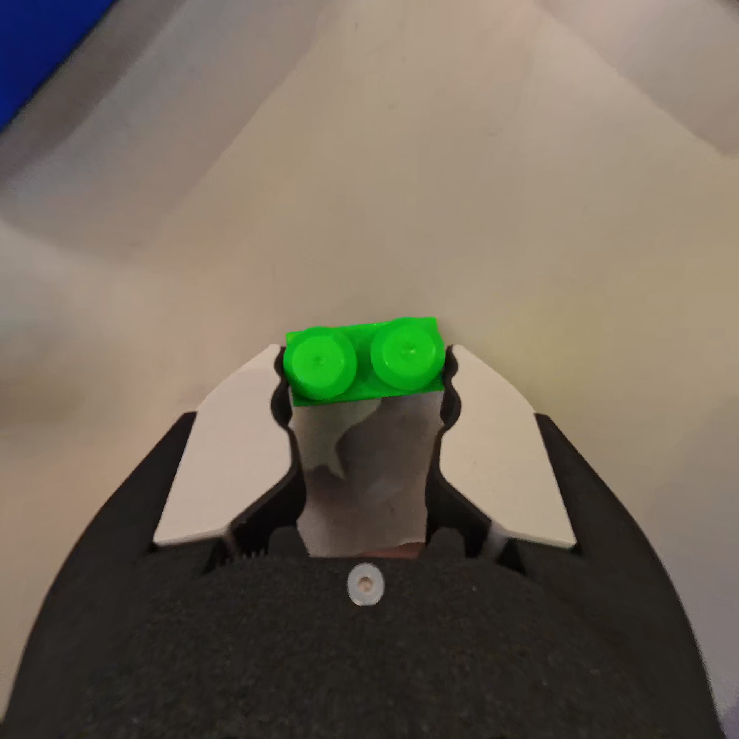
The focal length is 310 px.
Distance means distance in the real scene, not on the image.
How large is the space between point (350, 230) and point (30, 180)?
15.9 cm

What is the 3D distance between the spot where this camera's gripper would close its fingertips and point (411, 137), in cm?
10.7

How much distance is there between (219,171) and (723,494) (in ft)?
0.93

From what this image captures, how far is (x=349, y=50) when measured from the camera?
15.4cm

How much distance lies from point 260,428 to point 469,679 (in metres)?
0.07

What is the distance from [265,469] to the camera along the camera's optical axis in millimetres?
72

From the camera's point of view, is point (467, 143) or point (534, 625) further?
point (467, 143)

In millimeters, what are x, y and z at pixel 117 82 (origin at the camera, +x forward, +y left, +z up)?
(154, 125, 143)

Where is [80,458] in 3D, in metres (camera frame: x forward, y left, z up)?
(0.146, 0.136, -0.042)

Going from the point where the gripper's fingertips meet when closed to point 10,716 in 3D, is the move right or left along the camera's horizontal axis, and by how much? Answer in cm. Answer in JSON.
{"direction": "left", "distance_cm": 4.6}

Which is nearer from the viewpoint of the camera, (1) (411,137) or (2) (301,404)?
(2) (301,404)

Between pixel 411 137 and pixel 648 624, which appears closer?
pixel 648 624

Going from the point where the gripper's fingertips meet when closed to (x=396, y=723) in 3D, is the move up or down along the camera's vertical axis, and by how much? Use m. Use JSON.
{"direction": "down", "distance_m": 0.052}

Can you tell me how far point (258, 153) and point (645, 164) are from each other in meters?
0.19

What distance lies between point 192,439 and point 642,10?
0.28 metres

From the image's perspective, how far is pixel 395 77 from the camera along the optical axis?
0.15 meters

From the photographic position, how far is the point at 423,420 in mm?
147

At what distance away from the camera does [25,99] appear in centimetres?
15.1

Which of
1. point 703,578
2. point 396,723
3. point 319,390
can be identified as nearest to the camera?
point 396,723

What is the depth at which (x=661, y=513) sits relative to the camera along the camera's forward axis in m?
0.14

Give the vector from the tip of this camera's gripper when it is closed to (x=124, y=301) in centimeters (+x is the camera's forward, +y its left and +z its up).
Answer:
(0.6, 11.7, 2.3)

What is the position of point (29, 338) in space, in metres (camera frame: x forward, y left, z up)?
(0.148, 0.163, 0.015)

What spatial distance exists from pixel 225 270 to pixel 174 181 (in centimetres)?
5.1

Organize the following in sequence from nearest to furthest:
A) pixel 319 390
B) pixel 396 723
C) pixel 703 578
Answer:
pixel 396 723, pixel 319 390, pixel 703 578

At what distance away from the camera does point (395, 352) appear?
10.8cm

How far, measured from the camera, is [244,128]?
153mm

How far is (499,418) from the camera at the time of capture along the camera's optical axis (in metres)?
0.09
